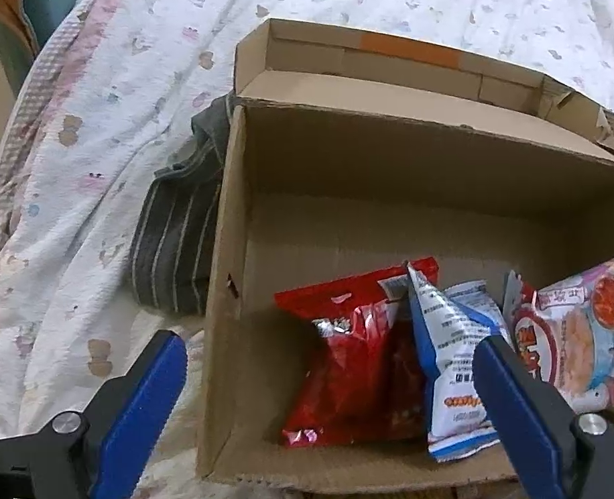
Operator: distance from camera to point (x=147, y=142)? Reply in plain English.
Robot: Point (x=147, y=142) has a depth from the camera of 0.353 metres.
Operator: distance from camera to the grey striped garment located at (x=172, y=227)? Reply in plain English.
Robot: The grey striped garment located at (x=172, y=227) has a depth from the camera of 0.273 metres.
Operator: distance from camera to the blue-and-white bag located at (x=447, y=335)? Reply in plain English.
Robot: The blue-and-white bag located at (x=447, y=335) has a depth from the camera of 0.205 metres.
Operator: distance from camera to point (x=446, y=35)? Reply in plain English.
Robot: Point (x=446, y=35) has a depth from the camera of 0.496 metres.
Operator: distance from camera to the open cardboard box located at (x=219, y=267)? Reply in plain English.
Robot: The open cardboard box located at (x=219, y=267) has a depth from the camera of 0.179 metres.
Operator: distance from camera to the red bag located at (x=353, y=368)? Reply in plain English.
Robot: The red bag located at (x=353, y=368) has a depth from the camera of 0.225 metres.
